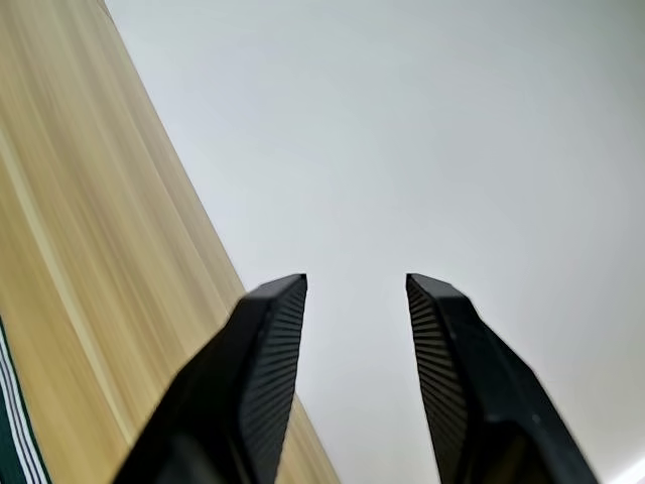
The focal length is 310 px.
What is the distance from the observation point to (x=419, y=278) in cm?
8.4
